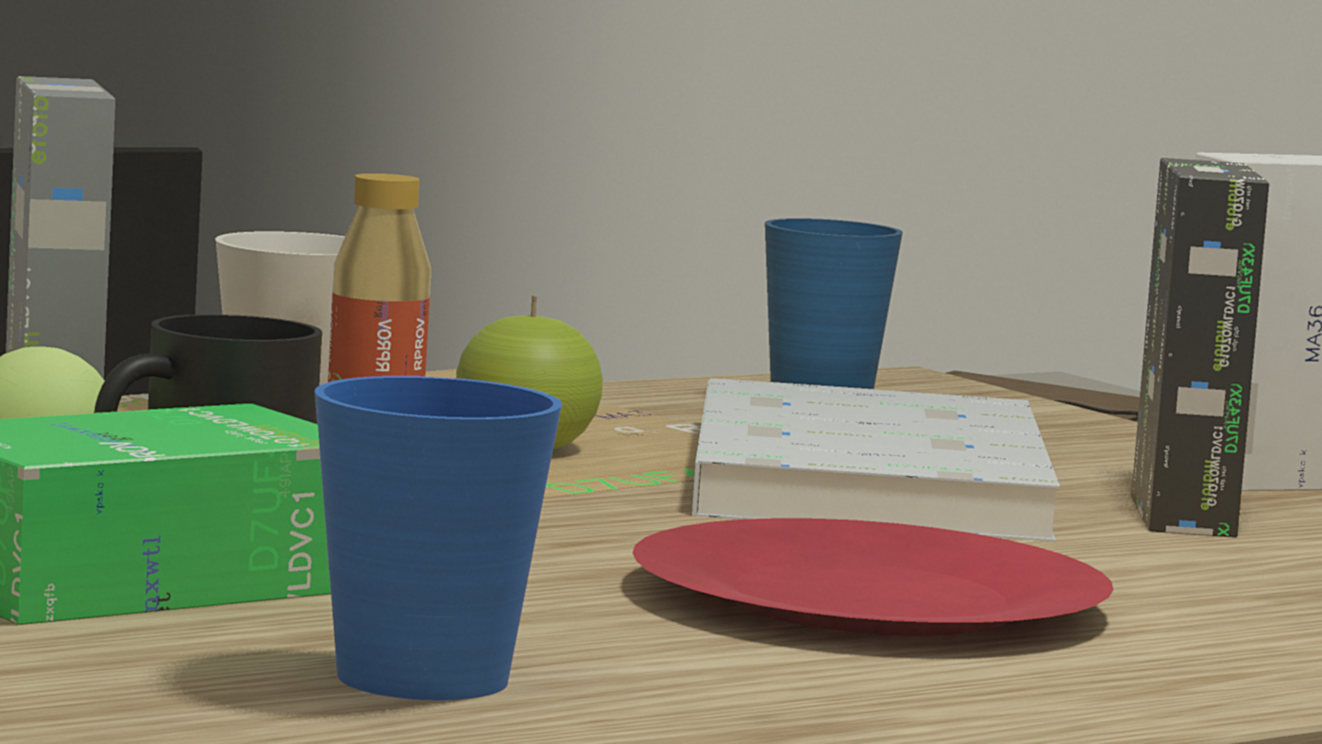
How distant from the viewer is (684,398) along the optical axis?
2015mm

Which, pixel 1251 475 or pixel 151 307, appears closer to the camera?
pixel 1251 475

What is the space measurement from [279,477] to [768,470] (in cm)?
30.3

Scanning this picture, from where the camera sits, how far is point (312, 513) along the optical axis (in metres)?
1.47

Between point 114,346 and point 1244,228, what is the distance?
197.3cm

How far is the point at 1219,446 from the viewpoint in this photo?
1.72 meters

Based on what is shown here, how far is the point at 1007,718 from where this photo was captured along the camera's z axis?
1358mm

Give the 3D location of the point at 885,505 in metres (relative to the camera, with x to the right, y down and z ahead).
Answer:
(0.101, 0.060, 1.692)

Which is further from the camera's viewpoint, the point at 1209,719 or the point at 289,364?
the point at 289,364

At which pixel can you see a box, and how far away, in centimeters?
(158, 512), 143.0 centimeters

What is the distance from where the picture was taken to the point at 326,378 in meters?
1.82

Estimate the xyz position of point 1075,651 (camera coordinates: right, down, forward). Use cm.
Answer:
(16.3, 11.0, 147.4)

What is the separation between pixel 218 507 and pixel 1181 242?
0.50m

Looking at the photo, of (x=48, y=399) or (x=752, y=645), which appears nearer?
(x=752, y=645)

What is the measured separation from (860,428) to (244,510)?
43.6cm

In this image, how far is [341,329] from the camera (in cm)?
174.3

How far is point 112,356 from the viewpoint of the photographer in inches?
138.51

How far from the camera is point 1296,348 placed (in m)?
1.84
